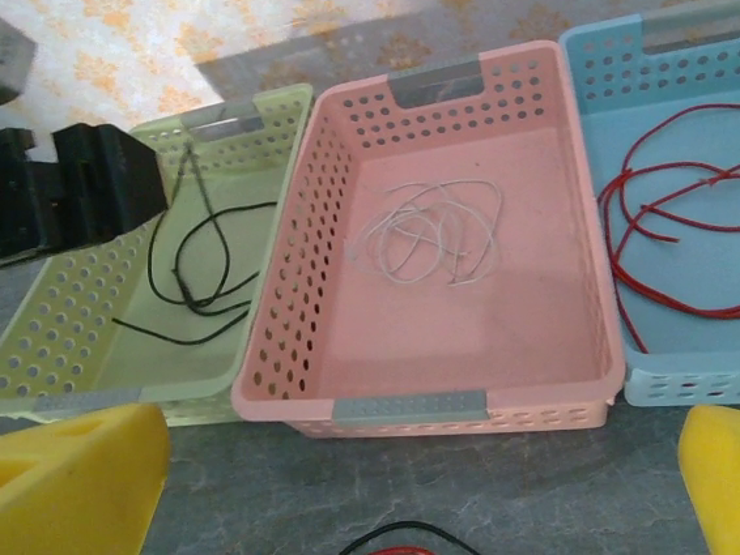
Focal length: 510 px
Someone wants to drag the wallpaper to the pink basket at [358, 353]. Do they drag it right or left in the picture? right
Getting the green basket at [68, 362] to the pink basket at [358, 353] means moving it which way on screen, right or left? right
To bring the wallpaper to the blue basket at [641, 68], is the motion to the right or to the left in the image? right
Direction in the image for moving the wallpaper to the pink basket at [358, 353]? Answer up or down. down
